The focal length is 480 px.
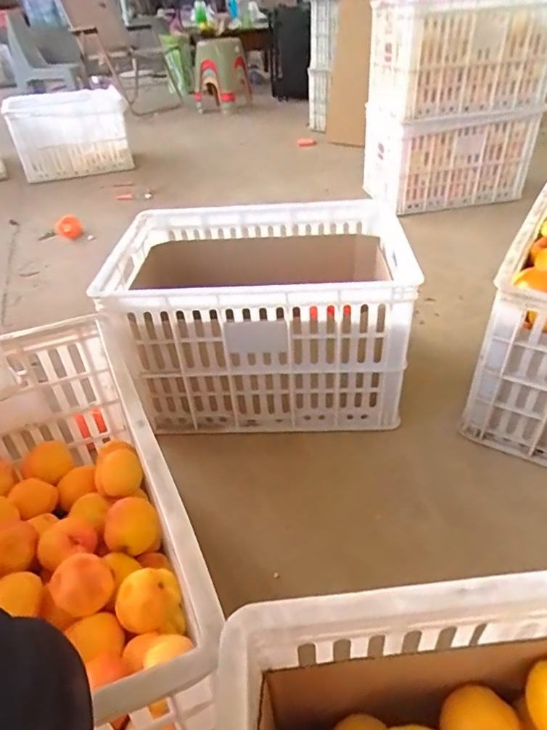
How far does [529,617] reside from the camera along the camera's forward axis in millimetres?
339

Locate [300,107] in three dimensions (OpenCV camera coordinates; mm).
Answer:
(142, -1346, 2493)

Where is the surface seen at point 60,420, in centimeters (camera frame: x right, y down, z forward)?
(-32.4, 8.4, 72.6)

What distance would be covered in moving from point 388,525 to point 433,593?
0.444 metres

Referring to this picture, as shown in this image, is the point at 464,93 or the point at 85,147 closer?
the point at 464,93

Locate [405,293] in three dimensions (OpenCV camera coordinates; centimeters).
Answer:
(19.0, -10.3, 68.7)

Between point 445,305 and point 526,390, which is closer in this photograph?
point 526,390

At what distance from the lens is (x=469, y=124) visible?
144.0 centimetres

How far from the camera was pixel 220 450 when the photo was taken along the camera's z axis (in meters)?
0.851

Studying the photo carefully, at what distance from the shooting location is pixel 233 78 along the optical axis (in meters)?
2.468

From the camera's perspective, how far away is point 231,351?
0.781m

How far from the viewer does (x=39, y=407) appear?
0.705m

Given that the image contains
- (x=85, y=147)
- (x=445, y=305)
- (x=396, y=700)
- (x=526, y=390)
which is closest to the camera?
(x=396, y=700)

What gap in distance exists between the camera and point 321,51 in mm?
2158

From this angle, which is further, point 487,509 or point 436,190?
point 436,190

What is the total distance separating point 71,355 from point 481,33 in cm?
137.4

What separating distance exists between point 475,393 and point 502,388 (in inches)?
1.82

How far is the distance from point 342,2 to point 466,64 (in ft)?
3.104

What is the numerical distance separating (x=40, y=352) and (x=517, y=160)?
1.553 meters

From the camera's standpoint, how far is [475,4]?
4.092ft

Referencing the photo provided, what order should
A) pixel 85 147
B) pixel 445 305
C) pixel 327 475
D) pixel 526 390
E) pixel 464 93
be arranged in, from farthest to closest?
1. pixel 85 147
2. pixel 464 93
3. pixel 445 305
4. pixel 327 475
5. pixel 526 390

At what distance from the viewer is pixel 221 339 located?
76.7cm

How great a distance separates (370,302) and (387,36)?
1.128 metres
